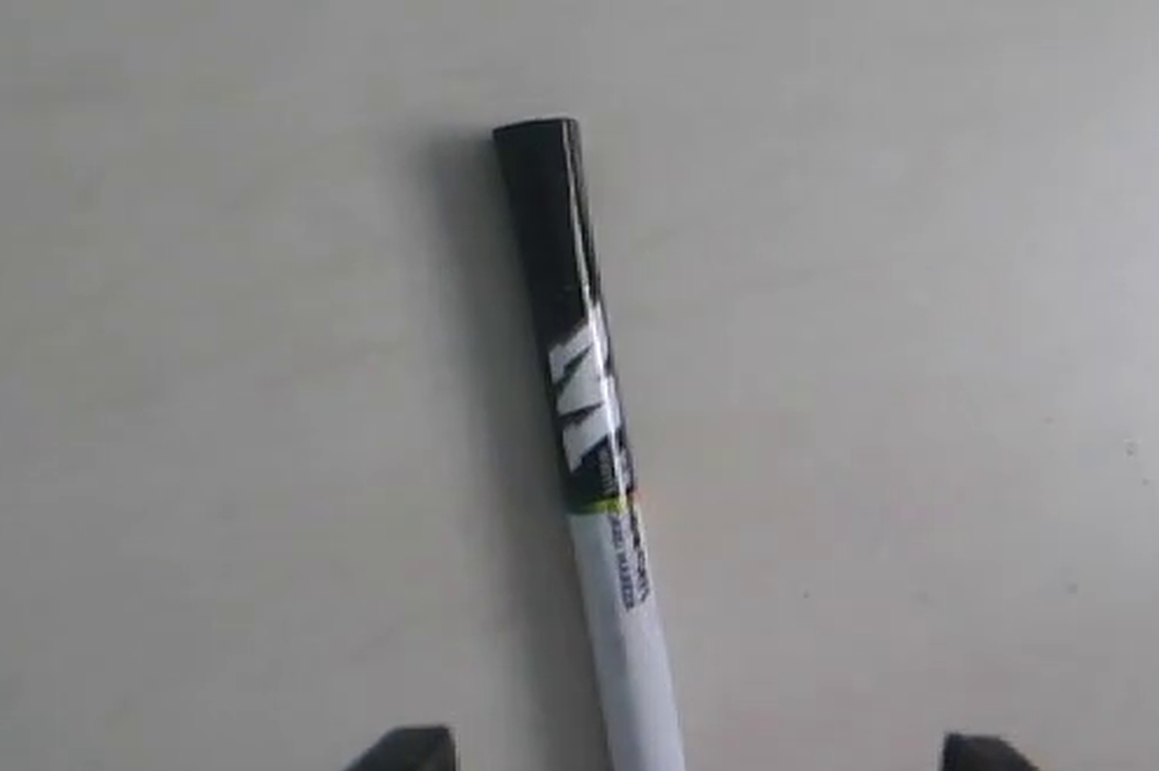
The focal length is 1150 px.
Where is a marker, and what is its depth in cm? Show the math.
Pixel: (590, 482)
Edge pixels: (564, 480), (633, 467)
Size in the image = √((633 − 564)² + (480 − 467)²) = 70 px
Physical size ≈ 1.4 cm
Depth = focal length × physical size / size in the image = 1150 × 1.4 / 70 = 23.0 cm
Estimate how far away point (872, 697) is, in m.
0.267
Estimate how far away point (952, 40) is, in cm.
25.3
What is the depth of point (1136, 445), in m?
0.283
